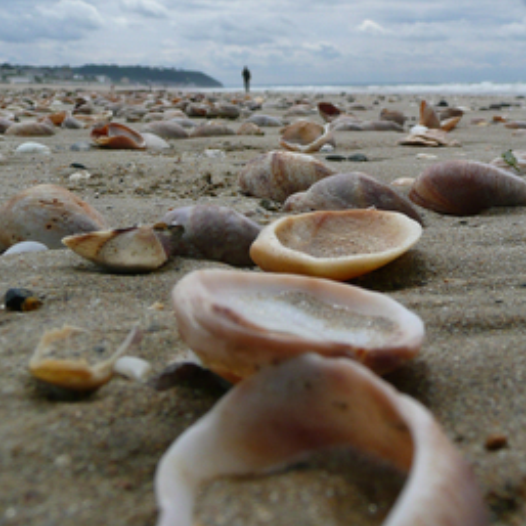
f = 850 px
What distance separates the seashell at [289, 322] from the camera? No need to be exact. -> around 13cm
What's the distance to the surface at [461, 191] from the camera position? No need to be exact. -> around 25cm
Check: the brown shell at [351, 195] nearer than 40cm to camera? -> yes
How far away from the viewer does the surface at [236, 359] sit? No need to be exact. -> around 12cm
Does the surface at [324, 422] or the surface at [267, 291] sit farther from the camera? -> the surface at [267, 291]
